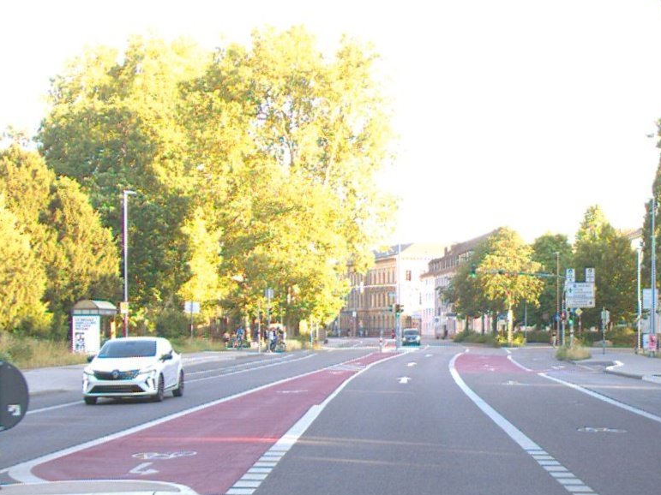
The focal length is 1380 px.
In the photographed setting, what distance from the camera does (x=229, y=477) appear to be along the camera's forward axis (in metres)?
14.7

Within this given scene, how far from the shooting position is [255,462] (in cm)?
1635

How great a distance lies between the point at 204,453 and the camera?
17.7m

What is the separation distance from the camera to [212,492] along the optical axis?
13.3 metres

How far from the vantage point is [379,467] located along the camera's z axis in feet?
52.3

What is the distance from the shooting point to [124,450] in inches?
740

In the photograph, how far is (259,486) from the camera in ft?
45.5

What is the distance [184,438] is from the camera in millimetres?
20649

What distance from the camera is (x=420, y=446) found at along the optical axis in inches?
737
